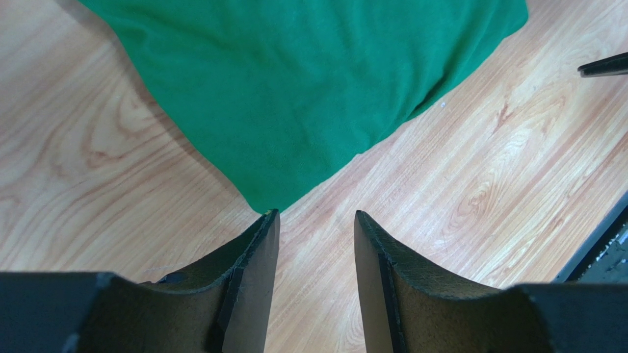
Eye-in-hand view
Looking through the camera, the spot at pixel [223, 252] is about 9.4 centimetres away.
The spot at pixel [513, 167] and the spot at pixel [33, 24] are 30.7 centimetres apart.
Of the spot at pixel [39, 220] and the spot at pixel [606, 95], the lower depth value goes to the spot at pixel [39, 220].
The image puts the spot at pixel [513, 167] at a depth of 25.8 centimetres.
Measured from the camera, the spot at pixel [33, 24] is 12.4 centimetres away.
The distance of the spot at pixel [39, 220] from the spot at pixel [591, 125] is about 40.4 centimetres.
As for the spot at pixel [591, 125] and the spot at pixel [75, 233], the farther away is the spot at pixel [591, 125].
